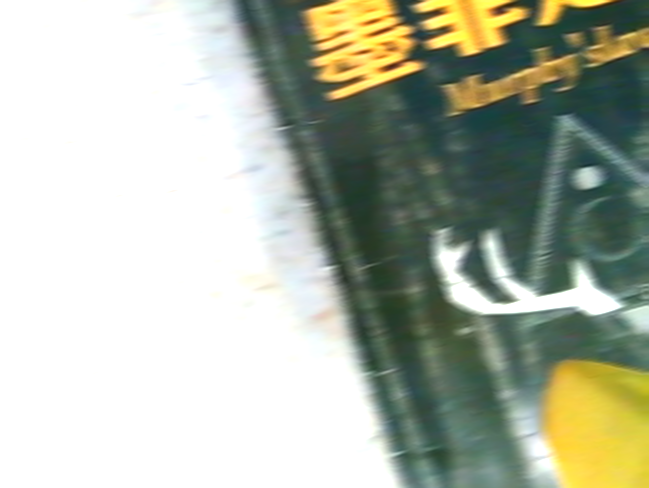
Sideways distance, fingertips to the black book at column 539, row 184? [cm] right by 7.9 cm
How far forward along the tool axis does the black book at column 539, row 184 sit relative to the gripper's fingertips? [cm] 7.3 cm
